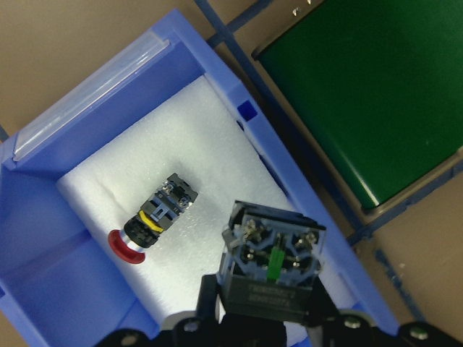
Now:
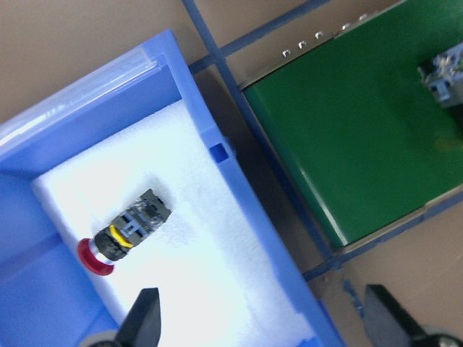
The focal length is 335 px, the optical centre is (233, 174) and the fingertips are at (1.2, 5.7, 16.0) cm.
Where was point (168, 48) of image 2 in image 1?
[179, 25]
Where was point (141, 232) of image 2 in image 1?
[171, 215]
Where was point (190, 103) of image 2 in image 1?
[211, 70]
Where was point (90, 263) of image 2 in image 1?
[122, 252]
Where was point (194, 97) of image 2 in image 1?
[215, 62]
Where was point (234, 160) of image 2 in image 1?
[264, 117]
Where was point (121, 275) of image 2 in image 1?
[151, 263]
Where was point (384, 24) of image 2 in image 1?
out of view
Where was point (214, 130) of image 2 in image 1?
[240, 87]
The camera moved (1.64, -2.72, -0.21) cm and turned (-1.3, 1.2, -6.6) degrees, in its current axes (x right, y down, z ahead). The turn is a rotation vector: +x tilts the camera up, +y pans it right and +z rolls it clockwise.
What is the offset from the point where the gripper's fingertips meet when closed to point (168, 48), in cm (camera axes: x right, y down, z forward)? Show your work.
In image 1: (179, 25)
Lens distortion: small
Without the rotation = (179, 25) rotated by (1.3, -1.2, 6.6) degrees = (189, 10)
Parallax in y = 10 − 48 = -38 px
Pixels from centre = 10 − 174 = -164 px
Depth = (focal length × move down − pixels from centre × move ahead) / parallax = (335 × (-2.72) − (-164) × (-0.21)) / (-38) = (-911.2 − 34.44) / (-38) = -945.64 / (-38) = 24.9 cm
Right of the camera = (x − centre x) × depth / focal length = (168 − 233) × 24.9 / 335 = -4.8 cm
Down from the camera = (y − centre y) × depth / focal length = (48 − 174) × 24.9 / 335 = -9.4 cm
Offset = (right, down, depth) − fingertips = (-4.8, -9.4, 24.9) − (1.2, 5.7, 16.0) = (-6.0, -15.1, 8.9) cm
If I closed now, would that point be between the fingertips? no
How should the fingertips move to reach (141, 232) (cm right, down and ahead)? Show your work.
In image 1: (171, 215)
Lens distortion: small
Without the rotation = (171, 215) rotated by (1.3, -1.2, 6.6) degrees = (160, 200)
Parallax in y = 200 − 232 = -32 px
Pixels from centre = 200 − 174 = 26 px
Depth = (focal length × move down − pixels from centre × move ahead) / parallax = (335 × (-2.72) − 26 × (-0.21)) / (-32) = (-911.2 − (-5.46)) / (-32) = -905.74 / (-32) = 28.3 cm
Right of the camera = (x − centre x) × depth / focal length = (141 − 233) × 28.3 / 335 = -7.8 cm
Down from the camera = (y − centre y) × depth / focal length = (232 − 174) × 28.3 / 335 = 4.9 cm
Offset = (right, down, depth) − fingertips = (-7.8, 4.9, 28.3) − (1.2, 5.7, 16.0) = (-9.0, -0.8, 12.3) cm
If I closed now, would that point be between the fingertips? no
